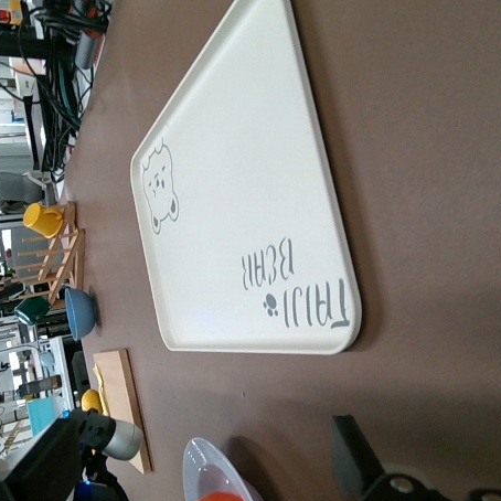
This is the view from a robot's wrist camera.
[request] For moving the tray at pixel (245, 240) to the plate at pixel (211, 473), state the direction in the image: up or down.
[reply] down
[request] Please indicate whether the gripper jaws are to the right or left of the tray at pixel (245, 240) in the image.
[reply] left
[request] Is it true that advancing the gripper 0.5 meters would make its fingertips overshoot the plate at pixel (211, 473)? Reply YES or NO.
[reply] YES
